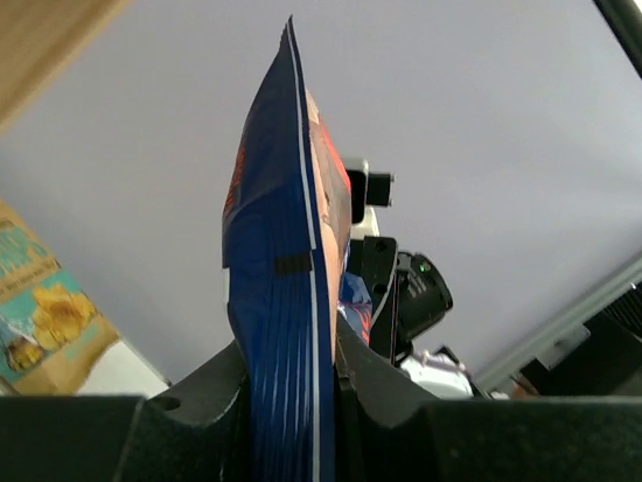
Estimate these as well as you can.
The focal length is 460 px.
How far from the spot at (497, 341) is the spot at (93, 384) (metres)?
0.70m
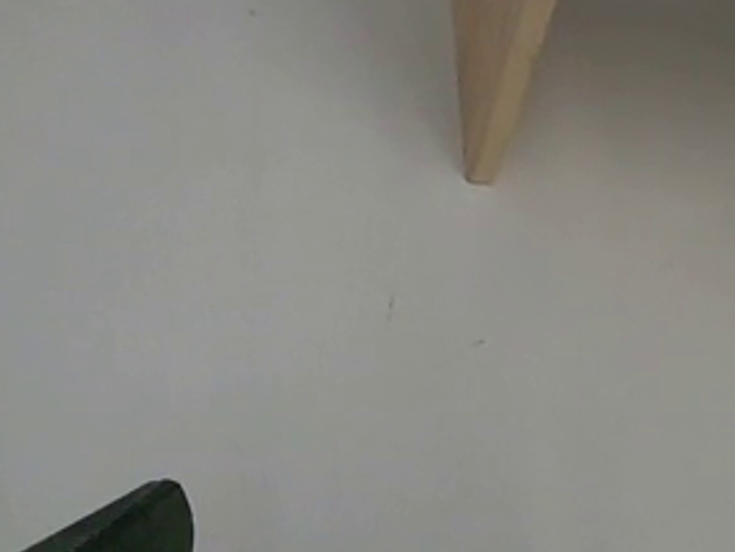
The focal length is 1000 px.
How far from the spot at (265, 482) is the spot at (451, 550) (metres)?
0.09m
